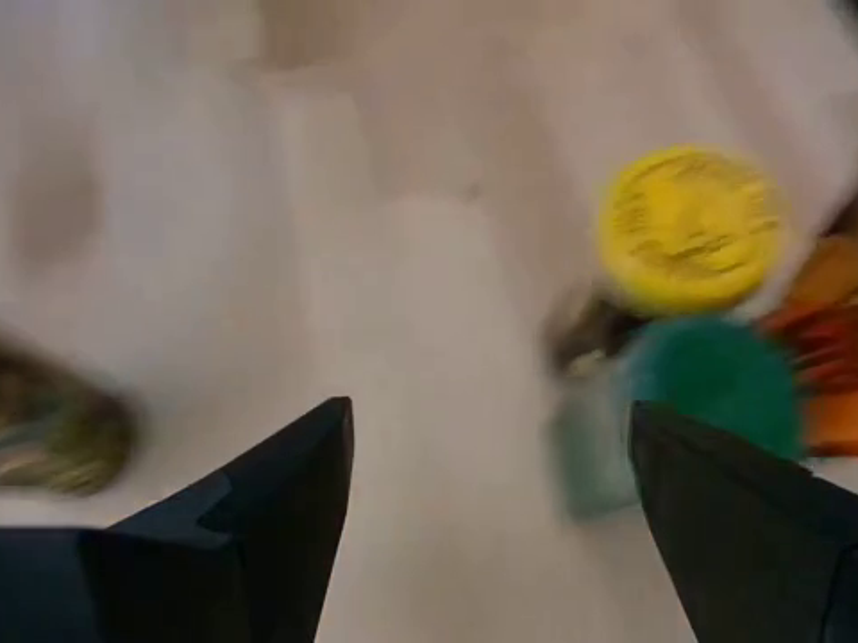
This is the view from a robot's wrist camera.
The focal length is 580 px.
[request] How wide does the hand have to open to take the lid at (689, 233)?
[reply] 4.6cm
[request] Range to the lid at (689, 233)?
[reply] 14.8cm
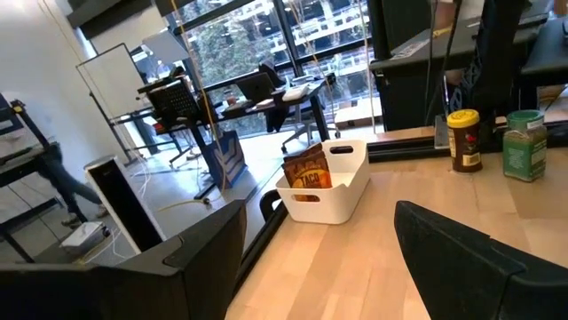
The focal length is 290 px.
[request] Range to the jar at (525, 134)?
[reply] 43.0cm
